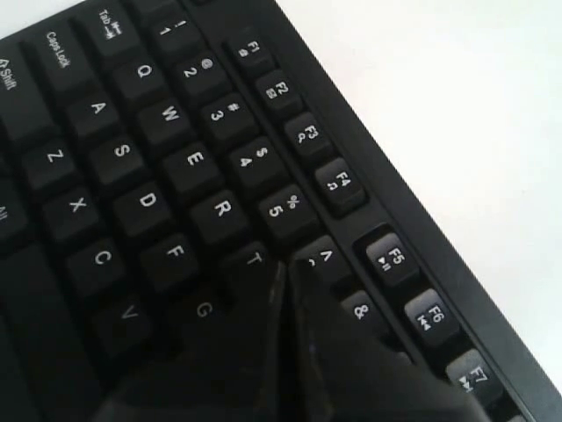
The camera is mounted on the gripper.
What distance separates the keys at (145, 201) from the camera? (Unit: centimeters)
13.5 cm.
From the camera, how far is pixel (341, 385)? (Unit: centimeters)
5.8 cm.
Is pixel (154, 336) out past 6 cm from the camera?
Yes.
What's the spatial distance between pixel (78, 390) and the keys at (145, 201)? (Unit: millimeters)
55 mm.
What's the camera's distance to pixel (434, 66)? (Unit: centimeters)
17.1 cm.
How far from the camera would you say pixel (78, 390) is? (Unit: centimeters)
12.0 cm.
